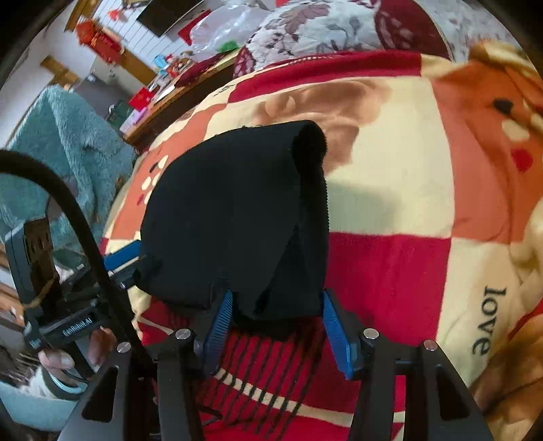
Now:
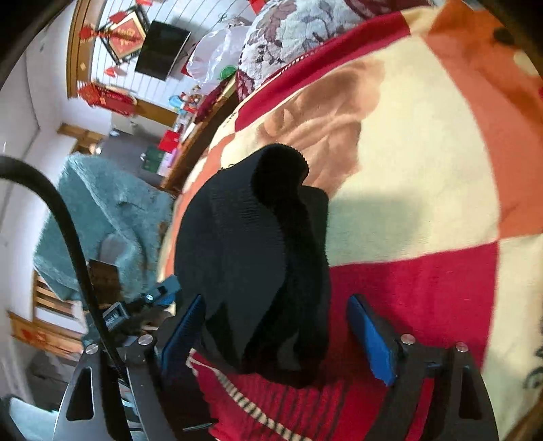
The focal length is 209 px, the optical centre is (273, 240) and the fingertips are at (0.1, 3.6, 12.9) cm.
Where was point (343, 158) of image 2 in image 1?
[337, 151]
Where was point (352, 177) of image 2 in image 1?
[343, 167]
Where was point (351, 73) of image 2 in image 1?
[360, 87]
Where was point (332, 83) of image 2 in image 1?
[341, 89]
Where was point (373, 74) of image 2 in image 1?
[379, 95]
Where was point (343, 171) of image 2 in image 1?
[336, 160]
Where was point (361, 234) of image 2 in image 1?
[344, 211]
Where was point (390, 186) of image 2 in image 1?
[373, 182]
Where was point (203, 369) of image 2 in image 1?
[151, 330]
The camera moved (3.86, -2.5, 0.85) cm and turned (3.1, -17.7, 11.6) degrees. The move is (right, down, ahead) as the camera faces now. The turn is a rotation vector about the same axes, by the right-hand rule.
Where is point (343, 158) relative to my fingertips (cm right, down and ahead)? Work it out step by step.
Match in image 1: (337, 151)
Lens distortion: large, but it has little effect on this depth
Without the rotation = (337, 151) rotated by (-3.1, 17.7, -11.6) degrees = (392, 133)
Parallax in x = 392 - 343 = 49 px
Pixels from centre = 392 - 273 = 119 px
Depth = (focal length * move right - pixels from centre * move ahead) / parallax = (209 * 3.86 - 119 * 0.85) / 49 = (806.74 - 101.15) / 49 = 705.59 / 49 = 14.4 cm
Right of the camera ≈ 5.4 cm
Down from the camera ≈ -6.2 cm
Offset = (right, down, depth) - fingertips = (5.4, -6.2, 14.4) - (0.1, 3.6, 12.9) = (5.3, -9.8, 1.5) cm
Between the fingers? no
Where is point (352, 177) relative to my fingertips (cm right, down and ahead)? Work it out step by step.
Match in image 1: (343, 167)
Lens distortion: small
Without the rotation = (343, 167) rotated by (-3.1, 17.7, -11.6) degrees = (404, 148)
Parallax in x = 404 - 352 = 52 px
Pixels from centre = 404 - 273 = 131 px
Depth = (focal length * move right - pixels from centre * move ahead) / parallax = (209 * 3.86 - 131 * 0.85) / 52 = (806.74 - 111.35) / 52 = 695.39 / 52 = 13.4 cm
Right of the camera ≈ 5.5 cm
Down from the camera ≈ -4.4 cm
Offset = (right, down, depth) - fingertips = (5.5, -4.4, 13.4) - (0.1, 3.6, 12.9) = (5.4, -8.0, 0.5) cm
Between the fingers? no
